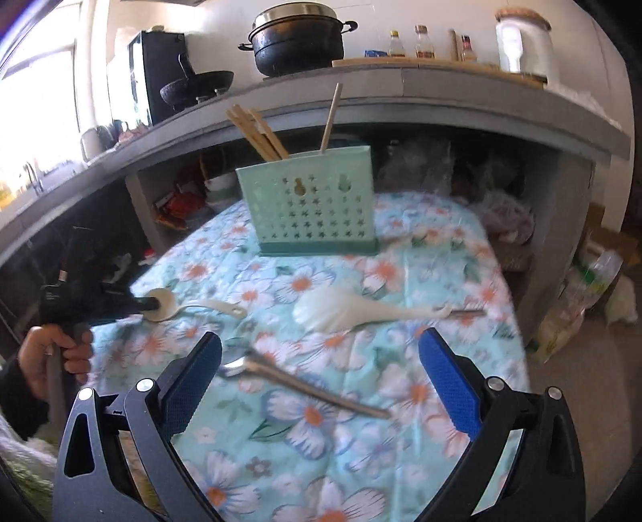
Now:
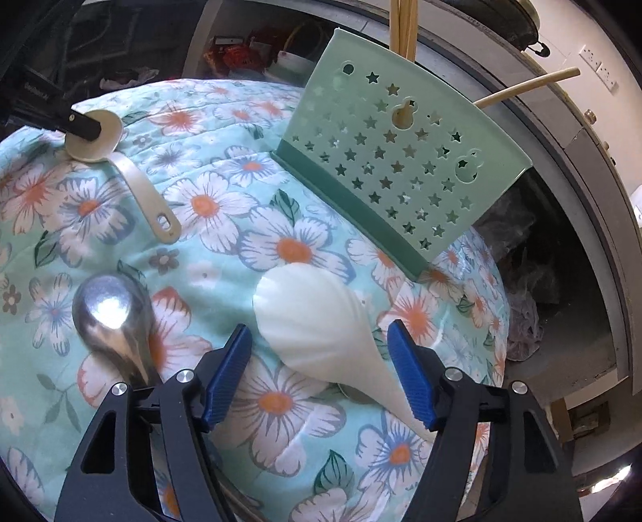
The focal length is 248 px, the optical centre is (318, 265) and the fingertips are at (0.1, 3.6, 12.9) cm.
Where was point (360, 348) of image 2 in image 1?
[358, 301]
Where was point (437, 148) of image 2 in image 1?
[325, 189]
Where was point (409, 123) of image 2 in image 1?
[304, 189]
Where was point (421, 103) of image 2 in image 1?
[301, 176]
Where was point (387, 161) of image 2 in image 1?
[312, 214]
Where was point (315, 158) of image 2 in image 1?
[281, 239]
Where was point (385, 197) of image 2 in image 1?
[325, 230]
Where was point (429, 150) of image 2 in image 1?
[322, 193]
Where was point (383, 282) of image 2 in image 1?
[353, 267]
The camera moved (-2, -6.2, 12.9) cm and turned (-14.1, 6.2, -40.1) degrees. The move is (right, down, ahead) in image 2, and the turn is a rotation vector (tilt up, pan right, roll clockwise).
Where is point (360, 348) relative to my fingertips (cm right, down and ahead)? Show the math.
Same point in image 1: (358, 301)
Lens distortion: small
Without the rotation = (358, 301) rotated by (14.1, -6.2, 40.1) degrees = (321, 252)
Shift in y = 252 − 348 = -96 px
Pixels from centre = 252 − 265 = -13 px
Depth = (focal length × move down − pixels from centre × move ahead) ÷ shift = (248 × (-6.2) − (-13) × 12.9) ÷ (-96) = (-1537.6 − (-167.7)) ÷ (-96) = -1369.9 ÷ (-96) = 14.3 cm
Right of the camera ≈ 2.6 cm
Down from the camera ≈ 5.1 cm
From the fingertips = (right, down, depth) − fingertips = (2.6, 5.1, 14.3) − (0.1, 3.6, 12.9) = (2.5, 1.5, 1.4) cm
Between the fingers? maybe
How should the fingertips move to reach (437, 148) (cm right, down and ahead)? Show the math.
Same point in image 1: (325, 189)
Lens distortion: too large to triangulate
Estimated depth ≈ 14.6 cm
Right of the camera ≈ 8.5 cm
Down from the camera ≈ -8.2 cm
From the fingertips = (right, down, depth) − fingertips = (8.5, -8.2, 14.6) − (0.1, 3.6, 12.9) = (8.4, -11.8, 1.7) cm
Between the fingers? no
